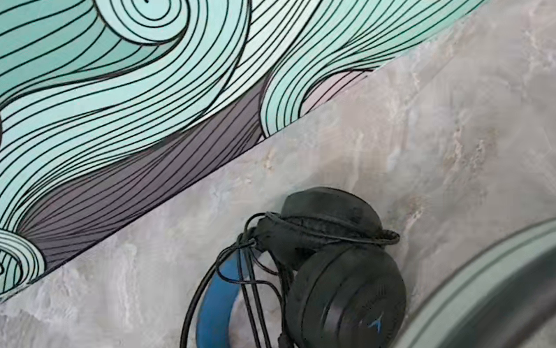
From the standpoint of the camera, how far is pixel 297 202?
40.2 centimetres

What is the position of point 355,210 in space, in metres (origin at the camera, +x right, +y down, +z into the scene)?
(0.066, 0.030, 0.384)

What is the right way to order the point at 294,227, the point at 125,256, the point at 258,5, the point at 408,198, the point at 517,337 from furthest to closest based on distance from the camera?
the point at 125,256
the point at 258,5
the point at 408,198
the point at 294,227
the point at 517,337

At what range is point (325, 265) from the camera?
0.349m

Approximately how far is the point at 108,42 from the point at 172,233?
20.7 centimetres

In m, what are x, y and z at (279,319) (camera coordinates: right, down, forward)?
(0.004, 0.135, 0.459)

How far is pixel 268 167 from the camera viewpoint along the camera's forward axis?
0.578 metres

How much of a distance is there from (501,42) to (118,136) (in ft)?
1.480

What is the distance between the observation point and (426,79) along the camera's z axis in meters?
0.536

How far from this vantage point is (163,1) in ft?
1.673

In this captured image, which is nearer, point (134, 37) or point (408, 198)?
point (408, 198)

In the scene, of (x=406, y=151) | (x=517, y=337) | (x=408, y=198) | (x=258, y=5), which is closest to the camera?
(x=517, y=337)

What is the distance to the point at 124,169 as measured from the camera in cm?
62.1

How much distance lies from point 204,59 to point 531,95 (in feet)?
1.161

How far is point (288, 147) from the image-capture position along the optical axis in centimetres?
58.0

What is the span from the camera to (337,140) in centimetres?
54.9

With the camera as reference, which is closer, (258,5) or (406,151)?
(406,151)

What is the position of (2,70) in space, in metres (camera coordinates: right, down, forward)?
(-0.259, -0.089, 0.518)

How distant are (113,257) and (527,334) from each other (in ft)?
2.001

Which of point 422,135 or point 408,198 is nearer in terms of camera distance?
point 408,198

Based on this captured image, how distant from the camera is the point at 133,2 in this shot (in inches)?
19.90

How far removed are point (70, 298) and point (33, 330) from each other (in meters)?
0.056

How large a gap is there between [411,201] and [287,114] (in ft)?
0.731
